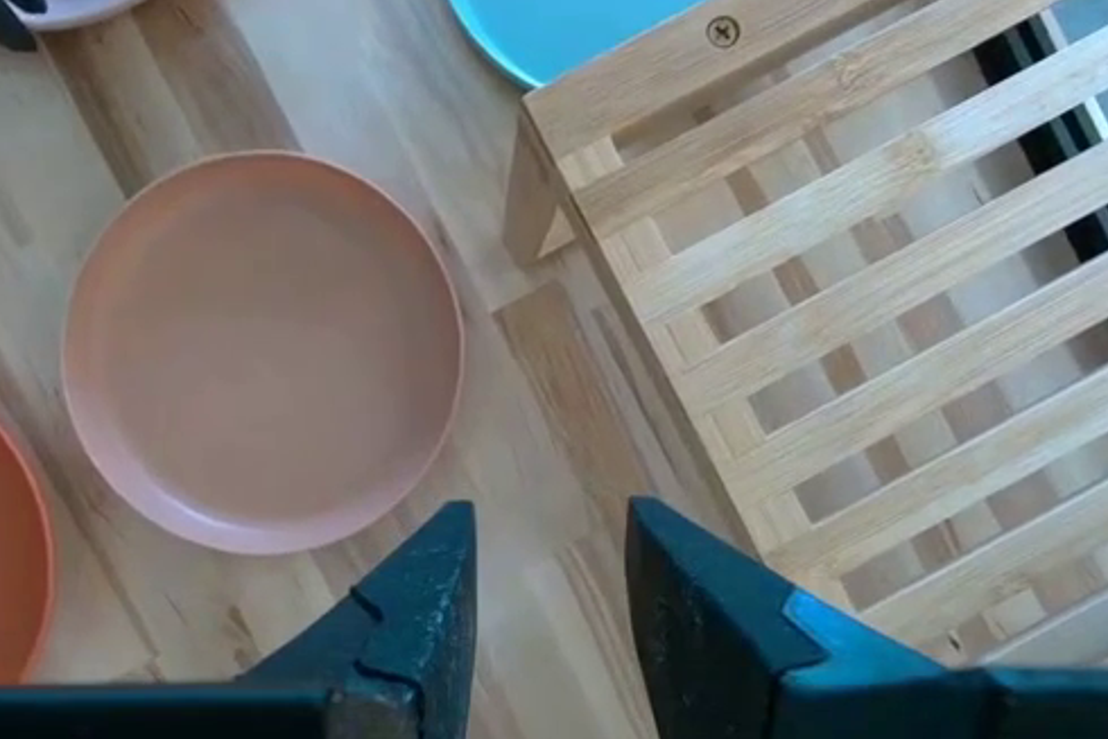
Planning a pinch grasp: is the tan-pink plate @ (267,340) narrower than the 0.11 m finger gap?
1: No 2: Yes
1
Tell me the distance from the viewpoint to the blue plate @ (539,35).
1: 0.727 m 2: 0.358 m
2
